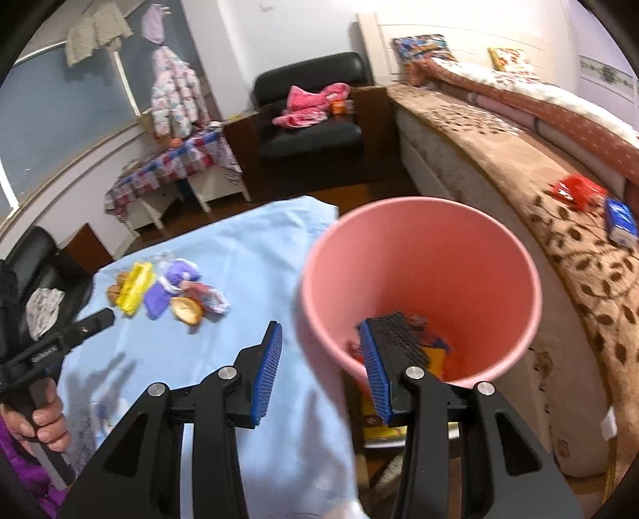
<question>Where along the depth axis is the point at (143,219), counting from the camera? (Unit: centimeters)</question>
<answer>168.6 cm</answer>
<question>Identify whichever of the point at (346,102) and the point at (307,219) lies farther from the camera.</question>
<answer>the point at (346,102)</answer>
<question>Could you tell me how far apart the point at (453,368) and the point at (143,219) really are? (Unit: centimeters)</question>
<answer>227.1 cm</answer>
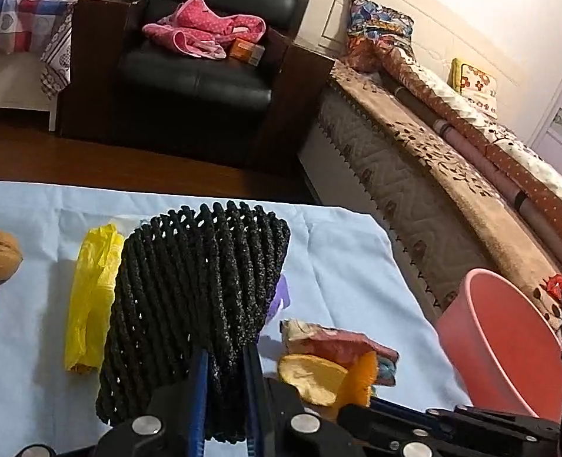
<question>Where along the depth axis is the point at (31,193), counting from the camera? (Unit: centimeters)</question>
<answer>22.7 cm</answer>
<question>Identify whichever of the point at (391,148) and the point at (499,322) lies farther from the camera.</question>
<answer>the point at (391,148)</answer>
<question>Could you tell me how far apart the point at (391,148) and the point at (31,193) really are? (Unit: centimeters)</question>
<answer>89.5 cm</answer>
